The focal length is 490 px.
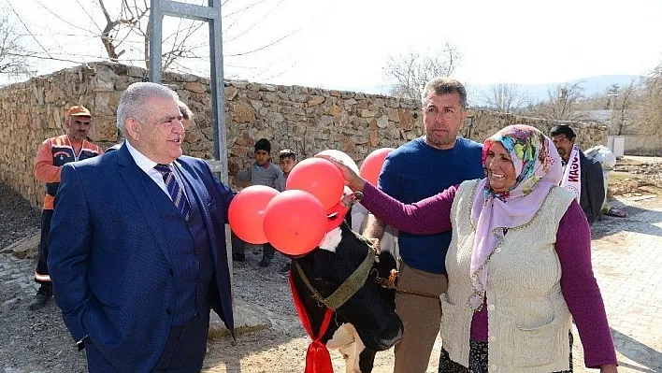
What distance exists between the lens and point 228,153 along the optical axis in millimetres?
6430

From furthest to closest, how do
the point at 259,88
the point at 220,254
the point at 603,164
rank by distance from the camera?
1. the point at 603,164
2. the point at 259,88
3. the point at 220,254

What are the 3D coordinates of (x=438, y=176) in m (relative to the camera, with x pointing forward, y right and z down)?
(2.45, 0.54, -0.05)

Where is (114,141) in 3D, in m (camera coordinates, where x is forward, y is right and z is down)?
(5.12, -2.28, -0.47)

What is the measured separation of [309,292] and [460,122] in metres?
1.13

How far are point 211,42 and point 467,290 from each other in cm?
268

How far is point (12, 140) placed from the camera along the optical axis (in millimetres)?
8477

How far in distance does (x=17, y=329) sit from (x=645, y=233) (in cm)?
981

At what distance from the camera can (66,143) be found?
4484 mm

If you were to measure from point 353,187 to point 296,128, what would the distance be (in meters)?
5.06

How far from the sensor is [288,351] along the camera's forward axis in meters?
3.92

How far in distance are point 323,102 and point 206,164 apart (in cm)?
539

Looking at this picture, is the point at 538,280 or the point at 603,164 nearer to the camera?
the point at 538,280

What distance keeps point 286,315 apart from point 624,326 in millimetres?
3298

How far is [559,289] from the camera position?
72.1 inches

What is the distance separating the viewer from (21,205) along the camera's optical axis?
25.6 feet

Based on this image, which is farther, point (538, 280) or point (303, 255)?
point (303, 255)

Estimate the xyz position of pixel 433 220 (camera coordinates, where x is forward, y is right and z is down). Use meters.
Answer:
(2.20, 0.46, 0.15)

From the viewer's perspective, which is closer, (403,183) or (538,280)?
(538,280)

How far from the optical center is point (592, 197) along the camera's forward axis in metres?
4.64

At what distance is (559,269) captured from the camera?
178 cm

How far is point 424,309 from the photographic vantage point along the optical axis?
2.43 metres

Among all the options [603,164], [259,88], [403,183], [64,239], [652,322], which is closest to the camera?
[64,239]
